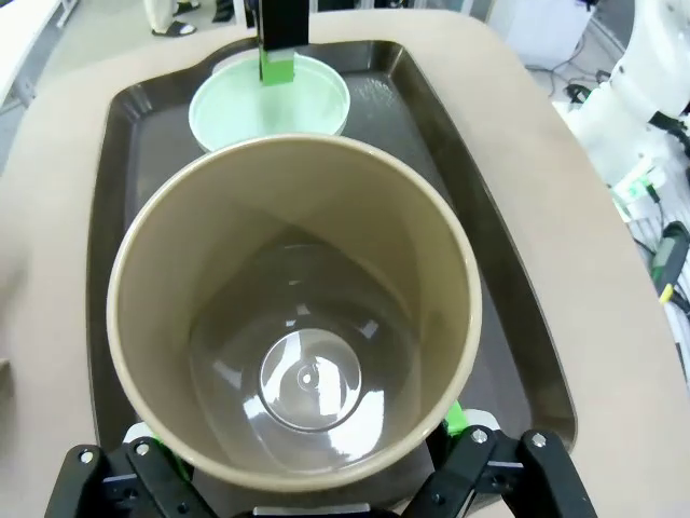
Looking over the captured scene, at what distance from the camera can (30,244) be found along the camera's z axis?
0.262 metres

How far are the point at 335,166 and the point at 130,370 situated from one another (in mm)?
76

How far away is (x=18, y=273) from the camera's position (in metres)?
0.251

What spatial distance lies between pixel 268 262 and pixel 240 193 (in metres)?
0.038

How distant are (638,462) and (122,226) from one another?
1.455 feet

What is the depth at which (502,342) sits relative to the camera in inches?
9.74

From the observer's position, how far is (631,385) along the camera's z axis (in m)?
0.239

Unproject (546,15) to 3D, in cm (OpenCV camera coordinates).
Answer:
(101.3, -123.8, 147.9)

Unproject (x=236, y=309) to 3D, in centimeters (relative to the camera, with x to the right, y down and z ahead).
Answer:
(-4.1, 1.7, 14.7)

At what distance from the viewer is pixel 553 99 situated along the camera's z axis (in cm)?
170.8

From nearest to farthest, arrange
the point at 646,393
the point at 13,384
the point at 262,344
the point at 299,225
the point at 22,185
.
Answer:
the point at 299,225 → the point at 262,344 → the point at 13,384 → the point at 646,393 → the point at 22,185

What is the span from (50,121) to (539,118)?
52.8cm

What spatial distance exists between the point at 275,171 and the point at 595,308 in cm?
27.6

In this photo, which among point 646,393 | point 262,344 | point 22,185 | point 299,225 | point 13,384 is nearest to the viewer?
point 299,225

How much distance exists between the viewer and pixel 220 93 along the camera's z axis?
0.869ft

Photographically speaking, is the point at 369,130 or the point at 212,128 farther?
the point at 369,130

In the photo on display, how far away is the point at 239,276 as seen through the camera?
141 mm

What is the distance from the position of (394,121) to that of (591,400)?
280 mm

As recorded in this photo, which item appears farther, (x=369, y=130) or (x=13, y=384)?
(x=369, y=130)

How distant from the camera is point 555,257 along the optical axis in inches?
11.12

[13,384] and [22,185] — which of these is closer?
[13,384]

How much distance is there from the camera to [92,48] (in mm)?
1821

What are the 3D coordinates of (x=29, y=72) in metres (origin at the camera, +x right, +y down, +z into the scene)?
(-1.970, -1.209, 1.669)
